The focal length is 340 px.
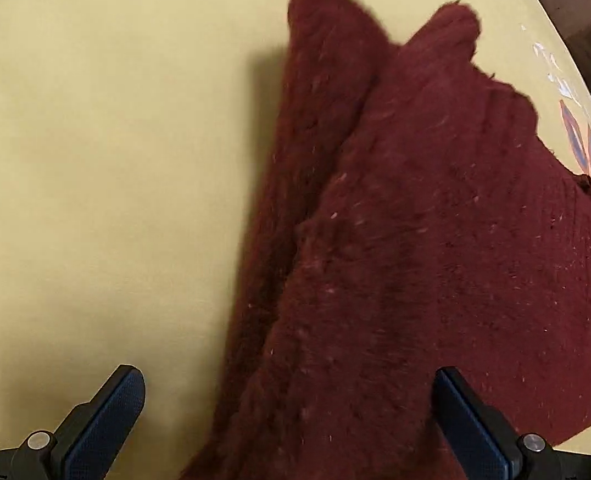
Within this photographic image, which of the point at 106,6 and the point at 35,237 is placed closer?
the point at 35,237

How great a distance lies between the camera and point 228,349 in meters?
0.10

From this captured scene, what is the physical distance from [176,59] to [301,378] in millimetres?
121

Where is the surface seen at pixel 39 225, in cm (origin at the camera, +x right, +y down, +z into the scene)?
(-8.0, -0.6, 8.5)

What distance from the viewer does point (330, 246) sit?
10.1cm

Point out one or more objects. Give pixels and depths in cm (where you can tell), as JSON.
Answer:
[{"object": "yellow printed sheet", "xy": [35, 173], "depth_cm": 8.7}, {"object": "dark red knitted garment", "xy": [421, 257]}]

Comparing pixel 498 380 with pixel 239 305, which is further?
pixel 498 380

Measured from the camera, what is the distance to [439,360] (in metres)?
0.12

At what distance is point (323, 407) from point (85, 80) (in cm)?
13.9

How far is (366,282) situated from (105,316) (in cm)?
8.1

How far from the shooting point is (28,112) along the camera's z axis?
88 millimetres

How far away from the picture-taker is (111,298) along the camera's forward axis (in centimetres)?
9.0

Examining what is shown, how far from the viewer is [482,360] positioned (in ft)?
0.42

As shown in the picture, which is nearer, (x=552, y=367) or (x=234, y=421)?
(x=234, y=421)

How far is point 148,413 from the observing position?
0.09m

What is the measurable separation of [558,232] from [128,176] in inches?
9.03

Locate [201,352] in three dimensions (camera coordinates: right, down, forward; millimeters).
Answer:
(-29, 34, 97)

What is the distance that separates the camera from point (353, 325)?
0.330 ft
